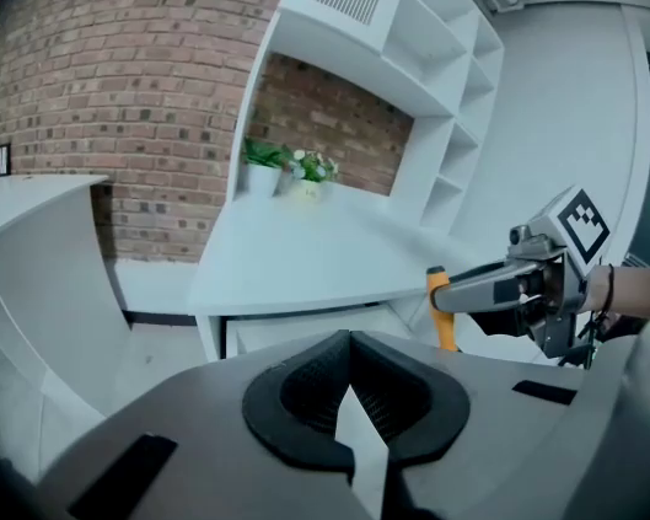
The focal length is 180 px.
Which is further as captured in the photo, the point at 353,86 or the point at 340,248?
the point at 353,86

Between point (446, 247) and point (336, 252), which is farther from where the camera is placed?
point (446, 247)

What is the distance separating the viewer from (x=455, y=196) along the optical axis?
30.68 inches

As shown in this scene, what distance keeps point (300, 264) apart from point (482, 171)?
4.155 ft

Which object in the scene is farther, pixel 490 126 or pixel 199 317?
pixel 490 126

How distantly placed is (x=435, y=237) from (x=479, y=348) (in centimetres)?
59.7

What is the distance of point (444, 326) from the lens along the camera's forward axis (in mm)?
164

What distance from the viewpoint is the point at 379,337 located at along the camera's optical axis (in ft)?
0.324

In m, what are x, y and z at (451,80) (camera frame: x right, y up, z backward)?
(0.512, 0.738, -0.456)

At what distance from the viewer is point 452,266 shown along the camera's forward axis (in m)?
0.449

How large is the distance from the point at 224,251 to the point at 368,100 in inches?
34.03

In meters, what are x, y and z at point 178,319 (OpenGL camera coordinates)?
(-0.797, -0.335, -0.883)

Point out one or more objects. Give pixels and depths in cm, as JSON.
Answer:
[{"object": "screwdriver", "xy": [439, 319], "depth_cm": 16.7}]

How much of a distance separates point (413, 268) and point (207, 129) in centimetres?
81.5

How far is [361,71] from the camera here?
1.444 feet

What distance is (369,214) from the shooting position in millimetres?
750

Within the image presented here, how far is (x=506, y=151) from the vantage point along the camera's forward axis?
67.5 centimetres

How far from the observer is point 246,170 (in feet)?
1.910
